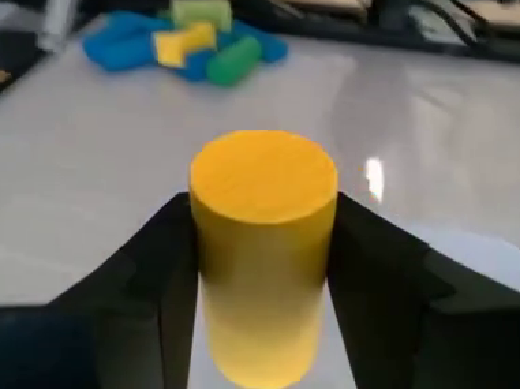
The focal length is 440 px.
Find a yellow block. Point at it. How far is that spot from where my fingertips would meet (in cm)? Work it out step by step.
Where the fingertips would meet: at (255, 220), depth: about 10.9 cm
Yellow block: at (262, 180), depth: about 8.6 cm
Ahead = object depth - fingertip depth = 8.6 - 10.9 = -2.3 cm
Right of the fingertips: about -0.1 cm
Down from the fingertips: about -1.2 cm
Distance = sqrt(ahead^2 + right^2 + down^2) = sqrt((-2.3)^2 + (-0.1)^2 + (-1.2)^2) = 2.6 cm
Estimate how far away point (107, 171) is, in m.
0.34
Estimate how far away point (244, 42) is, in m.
0.45
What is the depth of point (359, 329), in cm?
8.1
